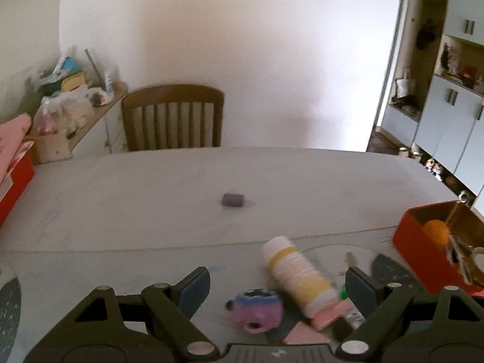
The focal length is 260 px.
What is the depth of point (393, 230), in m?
0.44
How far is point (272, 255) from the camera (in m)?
0.32
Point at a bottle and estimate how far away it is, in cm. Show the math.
Location: (298, 275)
Edges: (283, 287), (312, 264)
Apparent span = √((312 − 283)² + (287 − 264)²) = 37 px
Physical span ≈ 4.4 cm
Depth = focal length × physical span / apparent span = 260 × 4.4 / 37 = 30.9 cm
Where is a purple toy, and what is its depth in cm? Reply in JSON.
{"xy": [256, 311], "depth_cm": 24.6}
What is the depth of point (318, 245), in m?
0.39
